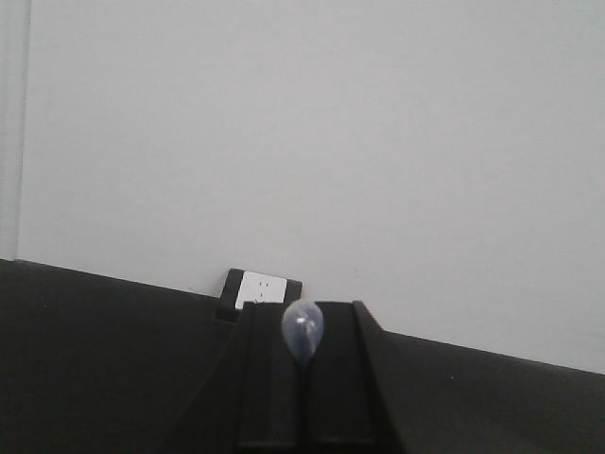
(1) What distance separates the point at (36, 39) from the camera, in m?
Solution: Approximately 0.829m.
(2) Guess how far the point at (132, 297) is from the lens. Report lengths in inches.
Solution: Approximately 33.9in.
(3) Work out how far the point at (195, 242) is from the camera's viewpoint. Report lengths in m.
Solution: Approximately 0.900m.
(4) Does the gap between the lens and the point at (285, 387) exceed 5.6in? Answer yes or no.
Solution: No.
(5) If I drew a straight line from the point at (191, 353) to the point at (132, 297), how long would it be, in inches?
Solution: Approximately 8.2in.
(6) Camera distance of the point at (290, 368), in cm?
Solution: Approximately 9.3cm.
